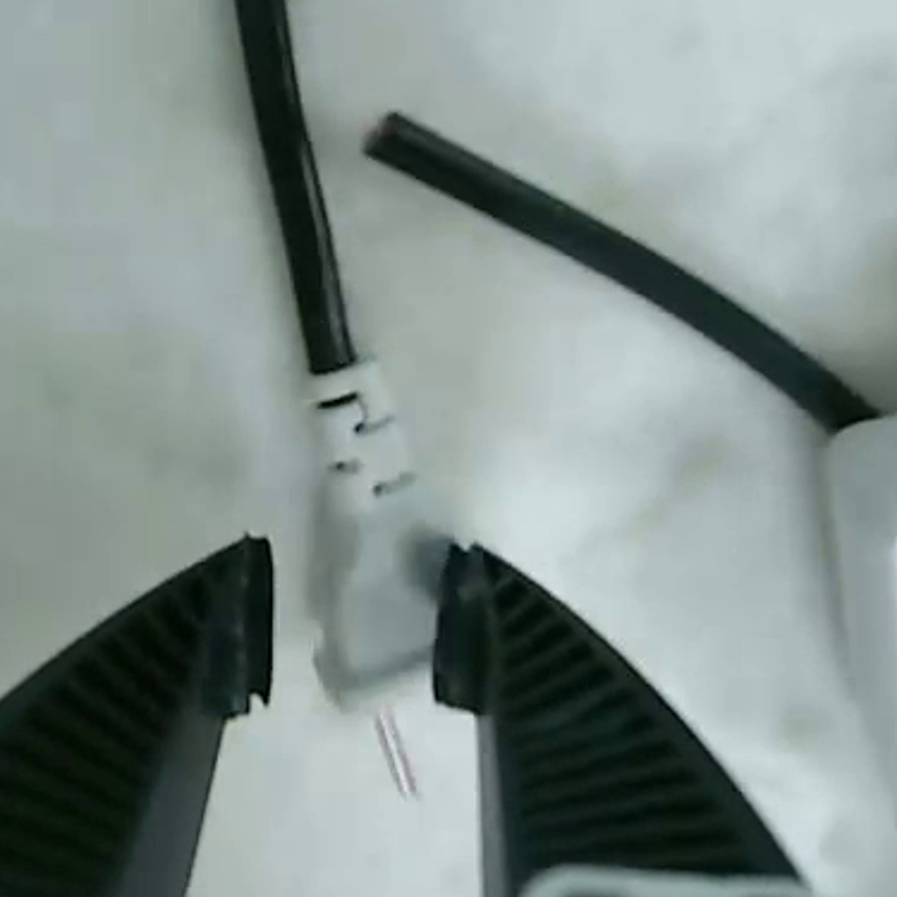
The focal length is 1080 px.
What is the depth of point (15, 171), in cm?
10.7
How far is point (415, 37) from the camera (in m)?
0.102
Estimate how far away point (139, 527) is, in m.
0.124
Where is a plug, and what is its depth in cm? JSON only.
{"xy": [381, 556], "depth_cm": 12.5}
